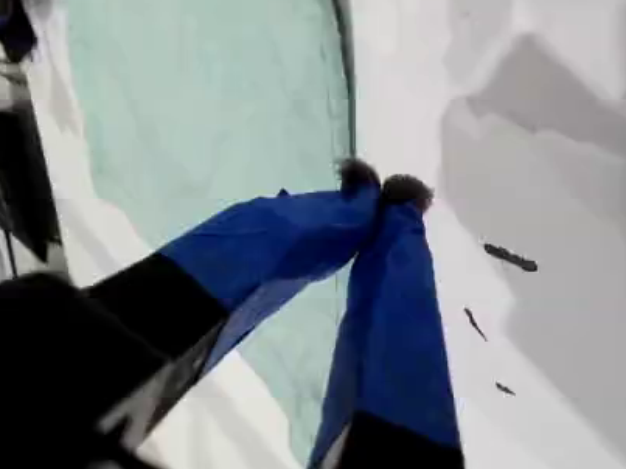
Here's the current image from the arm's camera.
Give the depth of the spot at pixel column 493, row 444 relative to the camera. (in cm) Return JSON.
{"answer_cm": 18.9}
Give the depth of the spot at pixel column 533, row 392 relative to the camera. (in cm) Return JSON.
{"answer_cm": 17.1}
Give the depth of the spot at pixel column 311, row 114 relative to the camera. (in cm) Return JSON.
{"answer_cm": 22.8}
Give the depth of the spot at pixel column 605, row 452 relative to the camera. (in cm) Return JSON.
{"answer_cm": 15.6}
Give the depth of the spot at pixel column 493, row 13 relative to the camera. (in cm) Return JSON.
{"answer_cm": 15.6}
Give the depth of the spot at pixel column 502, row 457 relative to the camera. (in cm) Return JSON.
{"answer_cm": 18.7}
